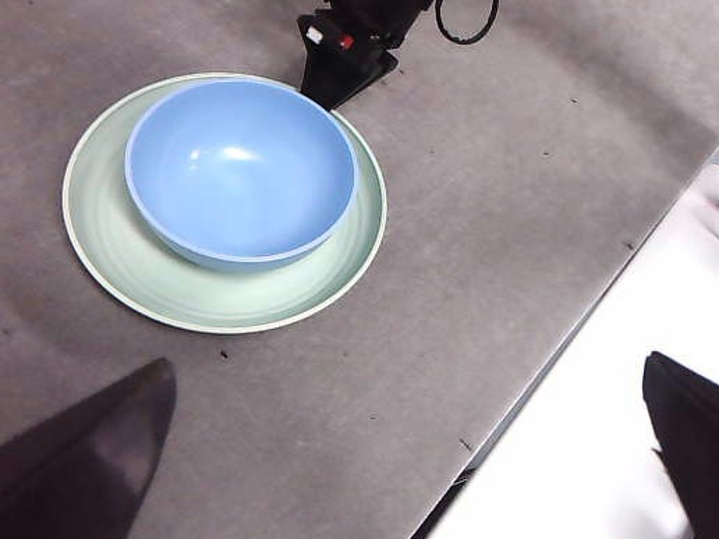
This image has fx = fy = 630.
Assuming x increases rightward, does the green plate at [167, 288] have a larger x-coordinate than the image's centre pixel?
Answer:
No.
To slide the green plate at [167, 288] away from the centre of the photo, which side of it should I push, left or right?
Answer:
Right.
